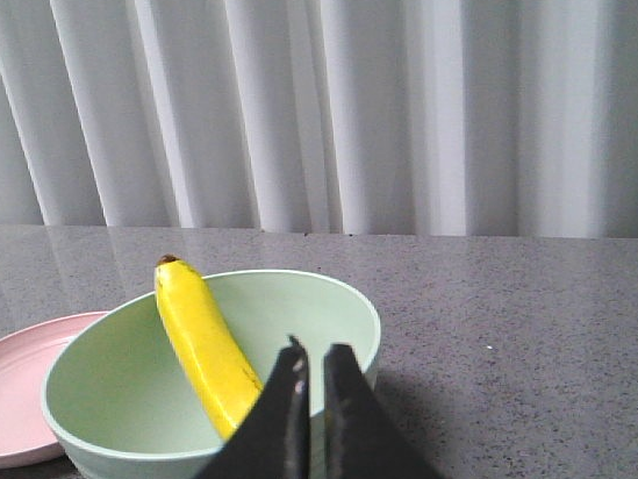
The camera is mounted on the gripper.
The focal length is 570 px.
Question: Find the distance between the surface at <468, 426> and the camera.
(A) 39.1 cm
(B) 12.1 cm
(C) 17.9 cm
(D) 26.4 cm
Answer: A

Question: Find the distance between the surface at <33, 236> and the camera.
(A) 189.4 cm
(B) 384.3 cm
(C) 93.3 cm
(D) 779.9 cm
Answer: C

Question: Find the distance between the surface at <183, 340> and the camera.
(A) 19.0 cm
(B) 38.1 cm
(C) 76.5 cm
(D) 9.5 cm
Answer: B

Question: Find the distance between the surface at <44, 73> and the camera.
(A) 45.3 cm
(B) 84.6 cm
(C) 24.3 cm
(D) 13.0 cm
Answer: B

